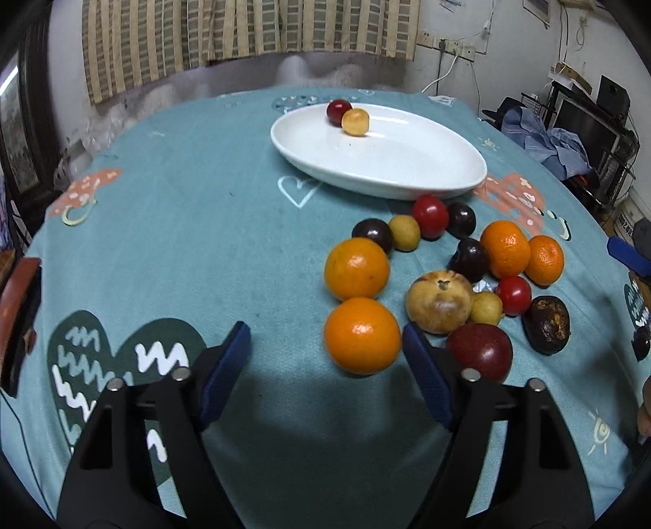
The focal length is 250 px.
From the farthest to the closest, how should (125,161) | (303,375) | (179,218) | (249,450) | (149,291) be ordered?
1. (125,161)
2. (179,218)
3. (149,291)
4. (303,375)
5. (249,450)

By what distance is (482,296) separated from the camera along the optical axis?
131mm

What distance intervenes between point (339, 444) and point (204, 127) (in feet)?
1.477

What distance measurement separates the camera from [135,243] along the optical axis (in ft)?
0.558

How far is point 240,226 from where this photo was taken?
0.620 ft

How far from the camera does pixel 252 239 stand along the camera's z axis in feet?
0.591

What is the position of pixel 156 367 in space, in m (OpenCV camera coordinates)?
(-0.097, 0.063, 0.110)

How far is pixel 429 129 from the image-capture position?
0.317 metres

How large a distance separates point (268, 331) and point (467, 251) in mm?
139

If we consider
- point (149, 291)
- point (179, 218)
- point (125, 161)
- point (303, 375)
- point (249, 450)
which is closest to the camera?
point (249, 450)

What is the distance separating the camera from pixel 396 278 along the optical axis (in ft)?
0.530

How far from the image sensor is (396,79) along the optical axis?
901 millimetres

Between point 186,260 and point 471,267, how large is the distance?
8.00 inches

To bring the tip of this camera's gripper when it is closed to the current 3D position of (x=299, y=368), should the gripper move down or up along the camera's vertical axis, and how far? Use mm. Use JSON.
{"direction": "down", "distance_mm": 23}

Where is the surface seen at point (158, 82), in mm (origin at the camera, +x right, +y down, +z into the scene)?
(-740, -782, 708)

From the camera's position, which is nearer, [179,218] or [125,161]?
[179,218]

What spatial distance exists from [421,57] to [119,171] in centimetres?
122.9

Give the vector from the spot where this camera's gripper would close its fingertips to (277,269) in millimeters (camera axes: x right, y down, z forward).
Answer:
(-31, -27, 33)

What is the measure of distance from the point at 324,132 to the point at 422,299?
0.883 feet

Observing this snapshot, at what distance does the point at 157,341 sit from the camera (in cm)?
12.1

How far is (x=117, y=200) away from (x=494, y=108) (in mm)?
1617

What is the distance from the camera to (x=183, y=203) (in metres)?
0.207

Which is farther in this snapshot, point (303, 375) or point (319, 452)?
point (303, 375)

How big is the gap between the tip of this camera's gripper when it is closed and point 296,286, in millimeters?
35

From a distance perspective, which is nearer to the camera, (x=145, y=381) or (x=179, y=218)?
(x=145, y=381)

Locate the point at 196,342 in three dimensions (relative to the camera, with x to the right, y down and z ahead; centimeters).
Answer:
(-7.4, 4.8, 12.5)

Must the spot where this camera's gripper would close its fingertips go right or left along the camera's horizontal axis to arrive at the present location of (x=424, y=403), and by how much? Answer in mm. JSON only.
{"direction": "right", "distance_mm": 53}
